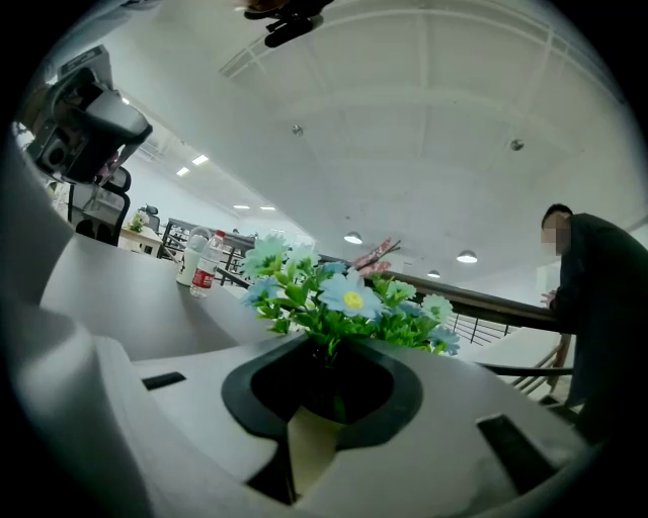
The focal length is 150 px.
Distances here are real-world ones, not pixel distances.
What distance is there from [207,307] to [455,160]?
3718mm

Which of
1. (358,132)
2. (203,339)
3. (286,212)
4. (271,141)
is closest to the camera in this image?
(203,339)

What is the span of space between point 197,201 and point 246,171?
17.446 feet

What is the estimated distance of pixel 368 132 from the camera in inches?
88.03

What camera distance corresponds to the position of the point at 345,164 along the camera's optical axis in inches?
124.87

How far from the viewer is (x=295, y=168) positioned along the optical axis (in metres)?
3.363

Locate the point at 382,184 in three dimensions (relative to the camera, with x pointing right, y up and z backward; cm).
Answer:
(139.4, 176.8, -344.8)

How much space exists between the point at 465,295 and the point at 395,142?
3.008m

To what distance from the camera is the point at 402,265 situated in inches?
215.61

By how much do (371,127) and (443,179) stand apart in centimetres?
185.0

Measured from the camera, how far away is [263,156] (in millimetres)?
2675

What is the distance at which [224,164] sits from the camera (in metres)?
2.269

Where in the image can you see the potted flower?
[343,298]

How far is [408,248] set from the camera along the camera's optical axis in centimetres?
554.2

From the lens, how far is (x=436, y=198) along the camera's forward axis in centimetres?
311.3

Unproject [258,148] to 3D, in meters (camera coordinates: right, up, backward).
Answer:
(-1.317, 2.122, -2.492)

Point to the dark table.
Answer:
(122, 298)

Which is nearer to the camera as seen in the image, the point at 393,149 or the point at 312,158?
the point at 393,149

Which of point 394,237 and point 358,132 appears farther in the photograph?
point 394,237
